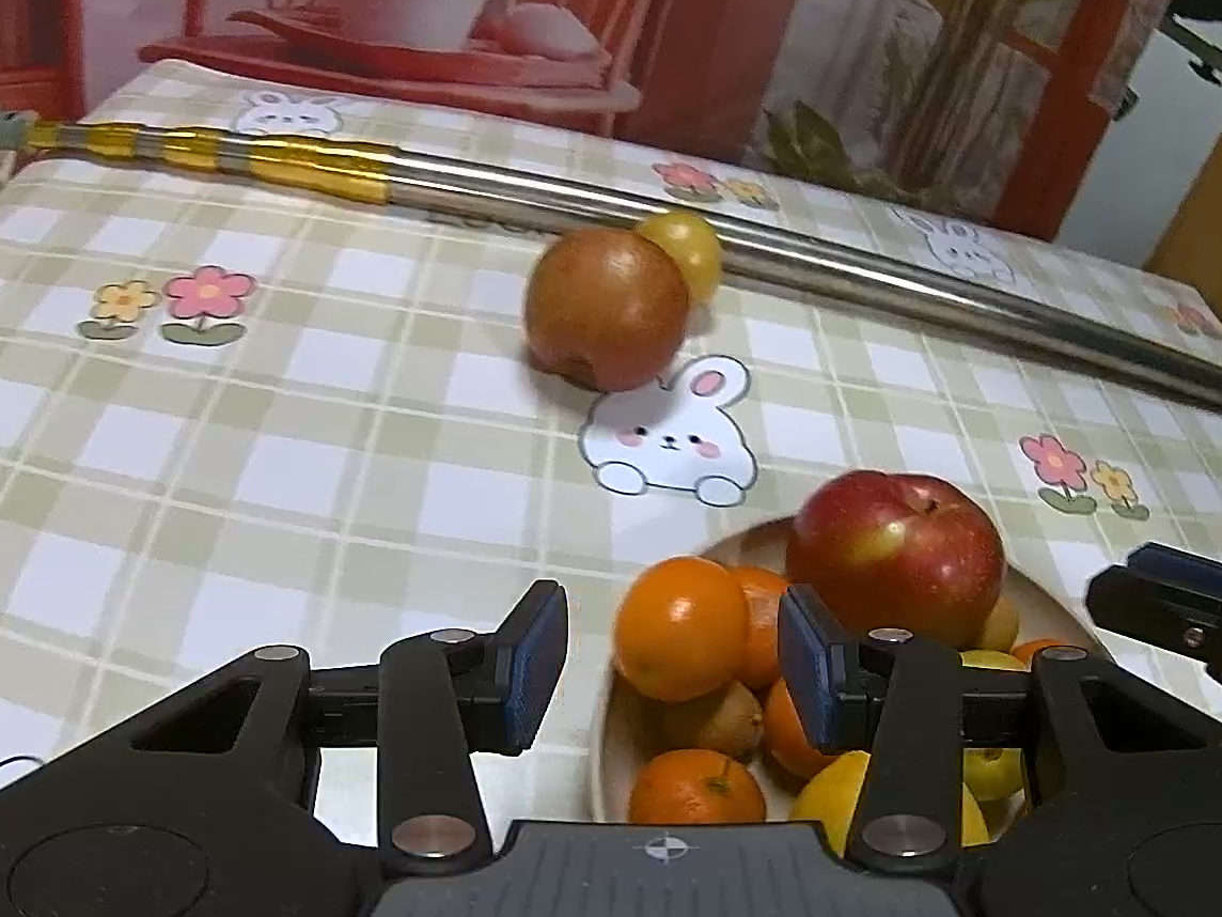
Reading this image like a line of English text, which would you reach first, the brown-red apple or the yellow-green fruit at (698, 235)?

The yellow-green fruit.

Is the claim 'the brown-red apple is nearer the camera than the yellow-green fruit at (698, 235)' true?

Yes.

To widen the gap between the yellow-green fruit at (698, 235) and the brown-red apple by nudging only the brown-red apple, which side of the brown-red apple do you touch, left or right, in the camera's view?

Left.

